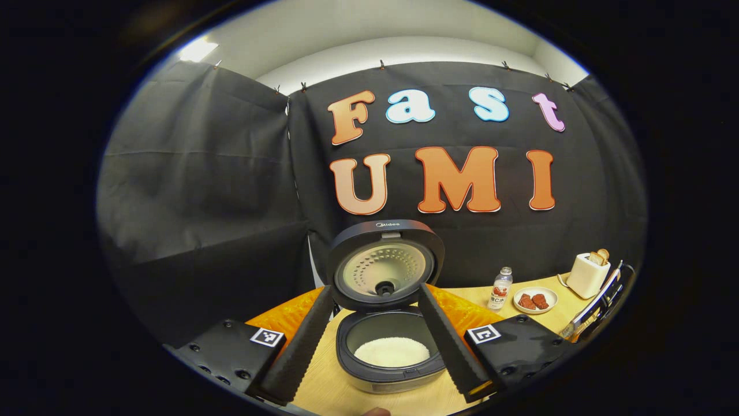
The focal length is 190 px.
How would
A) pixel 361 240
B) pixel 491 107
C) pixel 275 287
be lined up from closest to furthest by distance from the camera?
1. pixel 361 240
2. pixel 491 107
3. pixel 275 287

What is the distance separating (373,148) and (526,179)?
27.94 inches

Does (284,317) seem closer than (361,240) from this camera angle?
Yes

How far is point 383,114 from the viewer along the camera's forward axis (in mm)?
785

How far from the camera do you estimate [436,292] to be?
4.93 inches

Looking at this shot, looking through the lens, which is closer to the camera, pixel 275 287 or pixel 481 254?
pixel 481 254

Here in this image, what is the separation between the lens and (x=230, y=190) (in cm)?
60.6

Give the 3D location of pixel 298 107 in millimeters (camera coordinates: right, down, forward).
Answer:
(-473, -775, 983)

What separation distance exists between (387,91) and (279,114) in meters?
0.689

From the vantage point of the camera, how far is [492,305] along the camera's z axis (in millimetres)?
442

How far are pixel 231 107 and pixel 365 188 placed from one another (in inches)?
33.21

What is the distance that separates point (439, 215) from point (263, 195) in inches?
32.00

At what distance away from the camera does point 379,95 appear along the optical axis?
30.81 inches

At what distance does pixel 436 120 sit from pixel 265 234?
972 mm

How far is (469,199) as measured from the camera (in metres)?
0.666

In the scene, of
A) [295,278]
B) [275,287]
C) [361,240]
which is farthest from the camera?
[295,278]

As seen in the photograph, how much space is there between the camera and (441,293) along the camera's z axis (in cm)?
12.1

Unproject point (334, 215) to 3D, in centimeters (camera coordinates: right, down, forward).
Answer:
(-19.5, 3.2, 101.7)

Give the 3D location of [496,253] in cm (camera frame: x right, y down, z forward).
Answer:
(54.3, 21.0, 63.8)

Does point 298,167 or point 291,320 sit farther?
point 298,167

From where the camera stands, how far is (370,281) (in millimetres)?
363

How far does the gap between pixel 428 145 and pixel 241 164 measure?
83.7 cm

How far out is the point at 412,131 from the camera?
737mm
